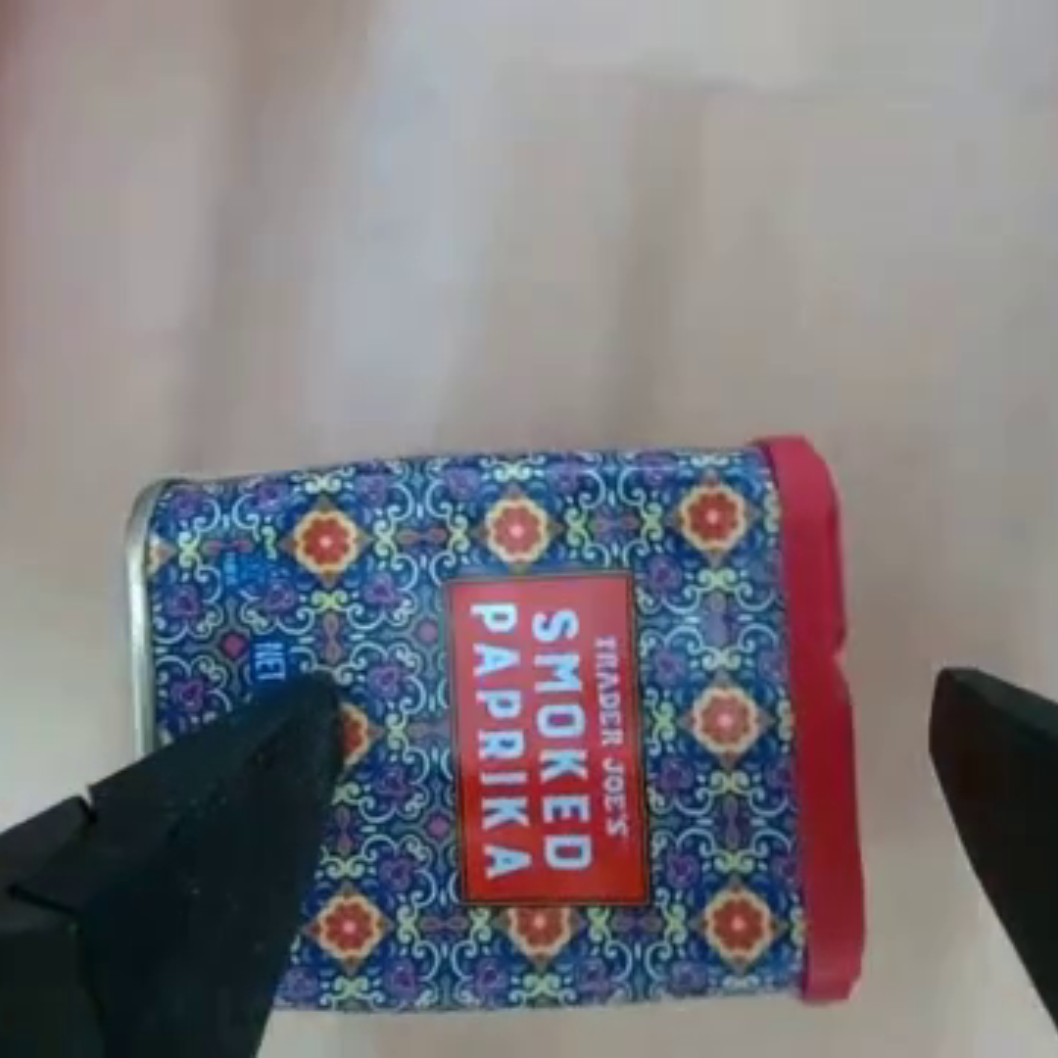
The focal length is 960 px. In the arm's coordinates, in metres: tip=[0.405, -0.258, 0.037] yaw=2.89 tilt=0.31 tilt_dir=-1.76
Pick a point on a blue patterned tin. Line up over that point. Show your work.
Blue patterned tin: at (506, 706)
Going straight down, the gripper lands at: (628, 705)
Gap right in the image ≈ -0.013 m
Gap up in the image ≈ 0.000 m
Image right, in the arm's axes = (cos(yaw), sin(yaw)) = (cos(2.89), sin(2.89)) = (-0.969, 0.249)
Image up, in the arm's axes = (-sin(yaw), cos(yaw)) = (-0.249, -0.969)
Move = gap right × image right + gap up × image up = -0.013 × (-0.969, 0.249) + 0.000 × (-0.249, -0.969) = (0.013, -0.003) m
Goal = tip + move = (0.405, -0.258) + (0.013, -0.003) = (0.418, -0.261) m
Distance to move = √(0.013² + (-0.003)²) = 0.013 m
Lined up before moving (within 0.02 m)? 0.013 < 0.02, so yes
